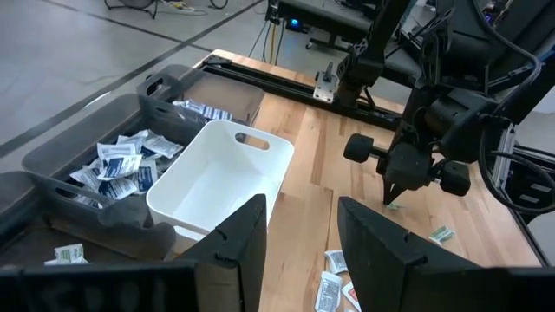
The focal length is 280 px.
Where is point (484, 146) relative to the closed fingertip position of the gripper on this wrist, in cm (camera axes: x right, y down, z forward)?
(21.6, -3.4, 19.8)

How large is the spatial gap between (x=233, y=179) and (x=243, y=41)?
3.07 meters

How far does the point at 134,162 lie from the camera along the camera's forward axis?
0.38 m

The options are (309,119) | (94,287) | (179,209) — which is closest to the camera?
(94,287)

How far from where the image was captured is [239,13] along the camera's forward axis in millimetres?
3845

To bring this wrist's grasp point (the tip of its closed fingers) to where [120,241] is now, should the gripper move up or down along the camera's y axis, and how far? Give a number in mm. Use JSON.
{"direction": "down", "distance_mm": 79}

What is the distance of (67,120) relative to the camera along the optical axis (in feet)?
5.58

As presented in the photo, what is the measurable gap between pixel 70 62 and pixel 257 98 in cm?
232.1

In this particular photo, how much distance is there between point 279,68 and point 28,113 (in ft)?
5.71

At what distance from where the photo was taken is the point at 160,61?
2478mm

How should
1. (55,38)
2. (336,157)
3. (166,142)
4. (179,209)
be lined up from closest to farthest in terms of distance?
(179,209) → (166,142) → (336,157) → (55,38)

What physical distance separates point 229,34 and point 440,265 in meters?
3.58

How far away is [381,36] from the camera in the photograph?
0.57 m

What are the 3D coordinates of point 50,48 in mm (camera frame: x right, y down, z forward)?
(-1880, -913, 2279)

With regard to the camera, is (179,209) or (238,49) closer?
(179,209)

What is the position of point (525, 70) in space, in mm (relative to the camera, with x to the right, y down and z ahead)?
(502, -181, 567)

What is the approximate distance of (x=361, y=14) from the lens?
3.329 feet

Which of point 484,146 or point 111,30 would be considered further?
point 111,30

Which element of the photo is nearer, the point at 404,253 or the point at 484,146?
the point at 404,253

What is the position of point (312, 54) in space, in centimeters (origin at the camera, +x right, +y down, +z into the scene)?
(39.2, -125.8, 335.1)

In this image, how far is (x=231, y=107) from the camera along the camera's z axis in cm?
58.0

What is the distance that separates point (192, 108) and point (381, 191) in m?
0.38

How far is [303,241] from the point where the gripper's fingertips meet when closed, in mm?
303

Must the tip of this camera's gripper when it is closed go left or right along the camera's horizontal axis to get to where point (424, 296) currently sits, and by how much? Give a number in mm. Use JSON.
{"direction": "right", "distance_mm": 18}

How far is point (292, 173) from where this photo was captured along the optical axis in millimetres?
500

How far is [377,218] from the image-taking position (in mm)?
84

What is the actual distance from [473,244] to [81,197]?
573mm
